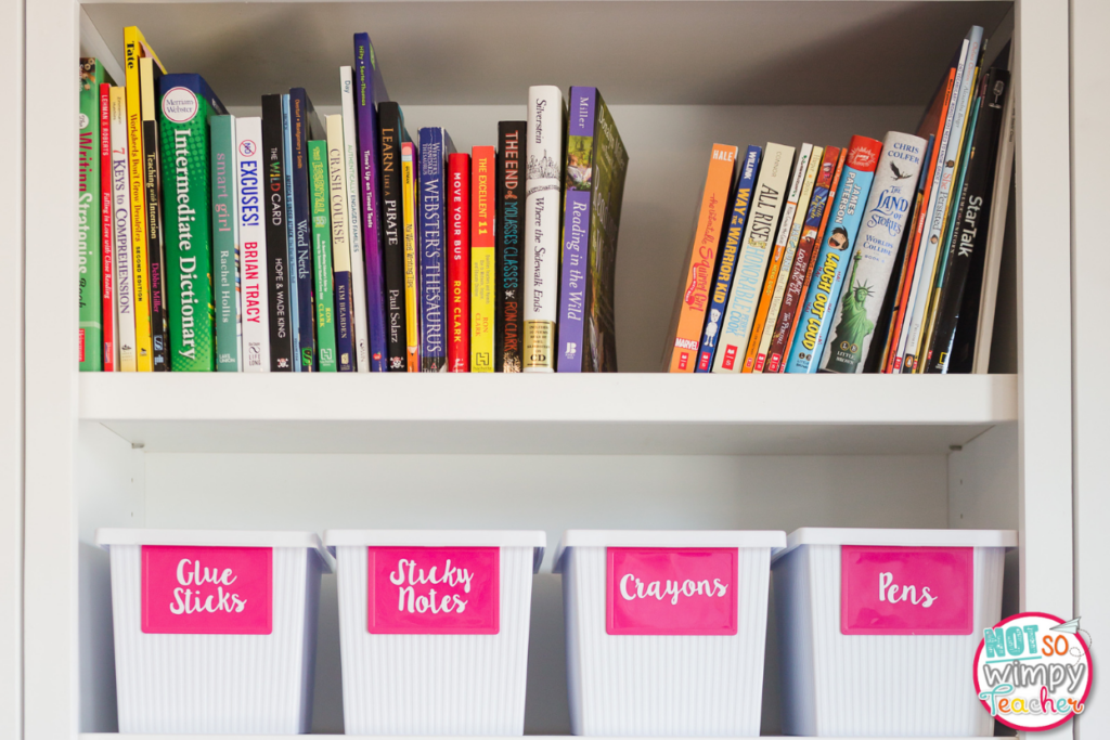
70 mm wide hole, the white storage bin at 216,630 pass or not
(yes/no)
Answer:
No
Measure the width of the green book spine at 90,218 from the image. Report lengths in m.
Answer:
About 0.018 m
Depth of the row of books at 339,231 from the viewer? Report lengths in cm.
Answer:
About 101.7 cm
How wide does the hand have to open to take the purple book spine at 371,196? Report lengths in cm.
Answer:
About 1.4 cm
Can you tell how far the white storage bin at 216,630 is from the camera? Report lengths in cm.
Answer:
About 97.9 cm
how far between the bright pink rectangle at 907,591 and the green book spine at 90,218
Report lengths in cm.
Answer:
About 71.8 cm
